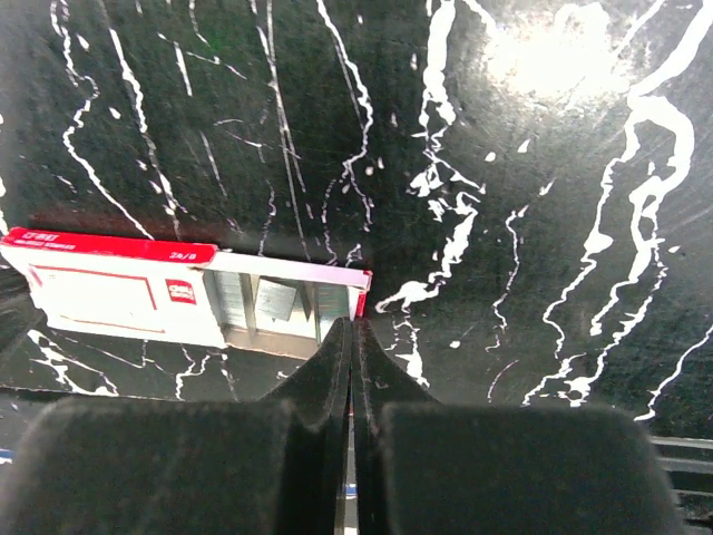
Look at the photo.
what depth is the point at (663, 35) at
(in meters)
0.091

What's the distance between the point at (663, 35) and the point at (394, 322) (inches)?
4.2

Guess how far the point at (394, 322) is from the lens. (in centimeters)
15.7

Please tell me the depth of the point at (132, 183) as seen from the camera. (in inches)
5.1

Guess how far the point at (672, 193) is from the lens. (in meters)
0.114

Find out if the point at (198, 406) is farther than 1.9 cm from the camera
yes

